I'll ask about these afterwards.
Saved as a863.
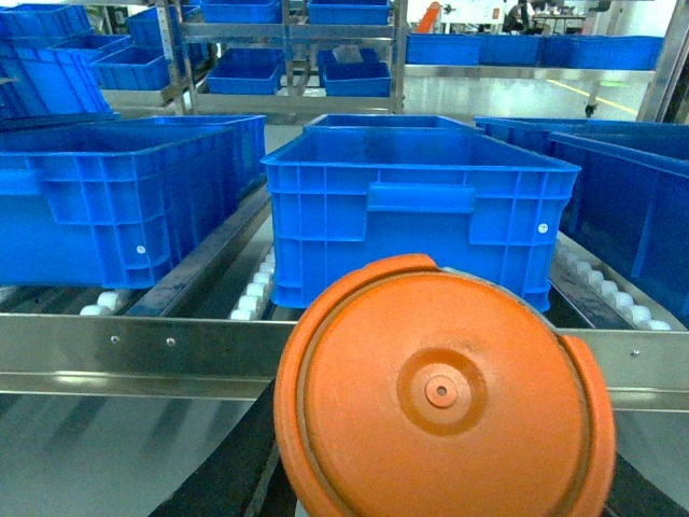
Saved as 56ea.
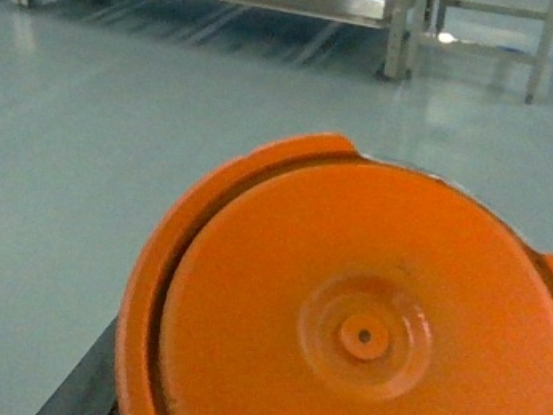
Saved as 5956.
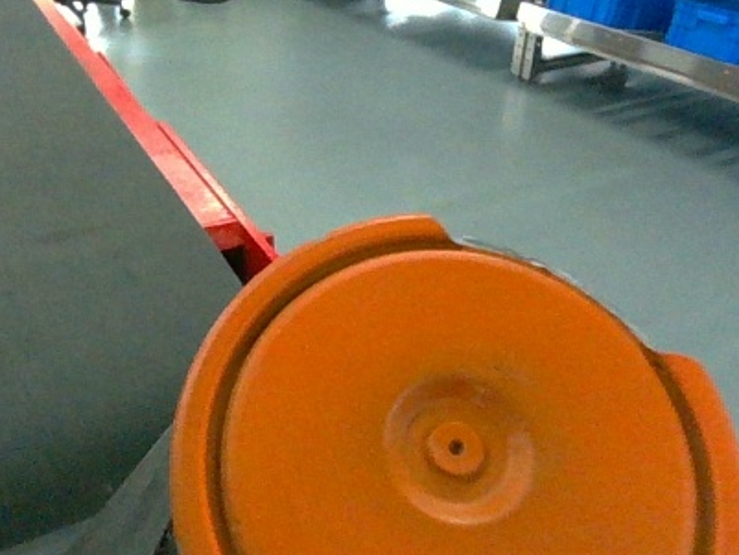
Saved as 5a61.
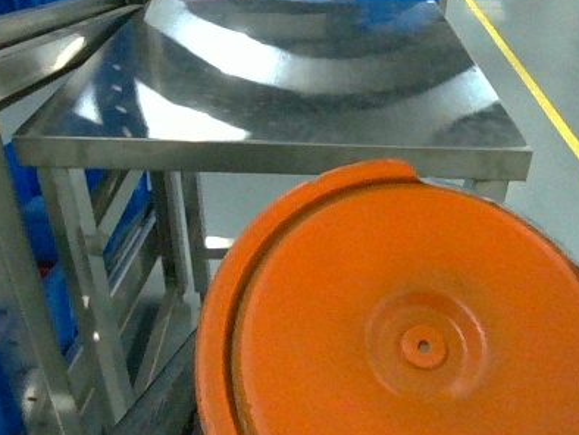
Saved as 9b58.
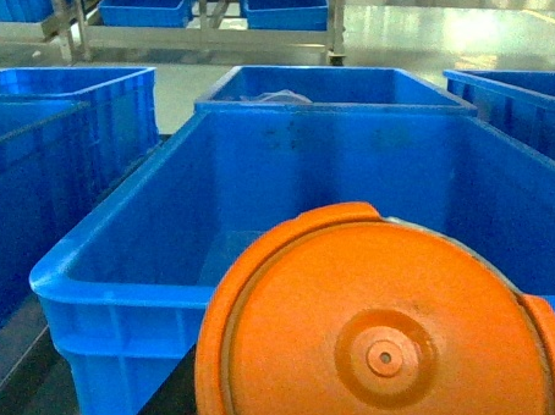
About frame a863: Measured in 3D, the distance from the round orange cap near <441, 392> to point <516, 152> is 58.6 centimetres.
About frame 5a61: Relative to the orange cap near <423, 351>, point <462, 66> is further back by 75.0 centimetres.
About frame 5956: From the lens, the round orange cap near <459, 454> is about 6.7 centimetres away.
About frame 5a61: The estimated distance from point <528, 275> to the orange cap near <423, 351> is 1.5 centimetres.
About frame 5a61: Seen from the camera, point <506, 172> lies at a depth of 62.1 centimetres.
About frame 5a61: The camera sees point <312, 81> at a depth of 77.4 centimetres.
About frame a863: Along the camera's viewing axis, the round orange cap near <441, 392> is 6.4 centimetres out.
